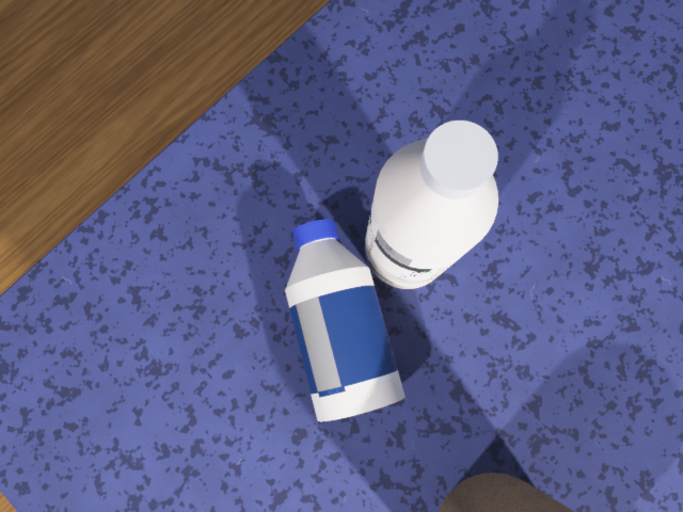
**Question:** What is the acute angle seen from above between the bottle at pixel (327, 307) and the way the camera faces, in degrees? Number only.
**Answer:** 15

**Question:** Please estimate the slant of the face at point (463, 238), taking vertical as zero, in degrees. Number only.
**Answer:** 26

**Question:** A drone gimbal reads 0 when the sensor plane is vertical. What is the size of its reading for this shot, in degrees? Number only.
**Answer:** 80

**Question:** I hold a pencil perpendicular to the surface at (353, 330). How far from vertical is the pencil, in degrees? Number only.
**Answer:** 15

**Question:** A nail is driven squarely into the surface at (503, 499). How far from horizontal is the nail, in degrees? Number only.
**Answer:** 1

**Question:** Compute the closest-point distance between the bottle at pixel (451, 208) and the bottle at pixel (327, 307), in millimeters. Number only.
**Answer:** 5

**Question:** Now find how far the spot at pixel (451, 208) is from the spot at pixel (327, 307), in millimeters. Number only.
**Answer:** 127

